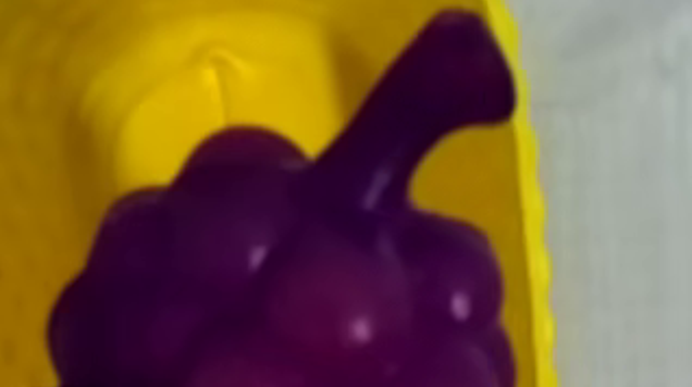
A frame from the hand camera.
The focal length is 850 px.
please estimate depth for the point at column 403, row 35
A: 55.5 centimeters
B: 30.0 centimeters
B
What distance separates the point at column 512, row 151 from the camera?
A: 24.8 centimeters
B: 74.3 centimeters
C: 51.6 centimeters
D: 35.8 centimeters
A
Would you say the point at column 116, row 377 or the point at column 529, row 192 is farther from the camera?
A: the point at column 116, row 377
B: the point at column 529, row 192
B
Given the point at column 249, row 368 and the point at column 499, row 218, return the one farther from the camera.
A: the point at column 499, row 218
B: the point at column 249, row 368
A
